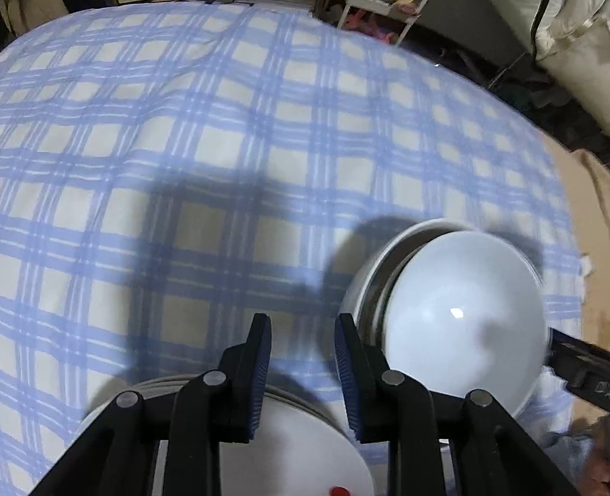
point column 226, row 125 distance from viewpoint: 19.1 cm
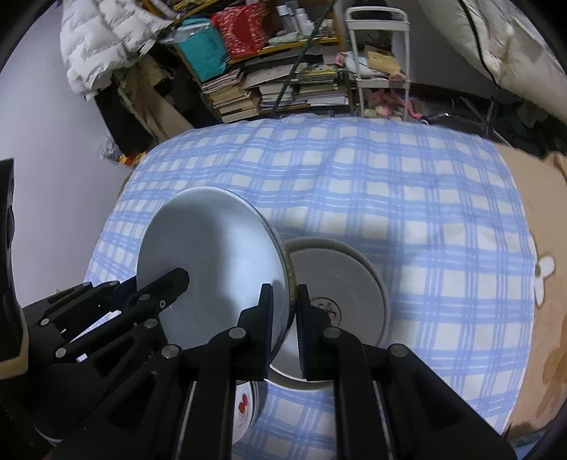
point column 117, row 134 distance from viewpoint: 78.7 cm
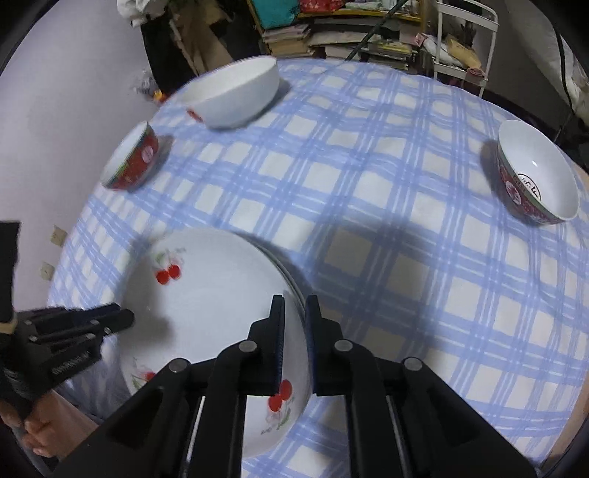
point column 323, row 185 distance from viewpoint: 19.4 cm
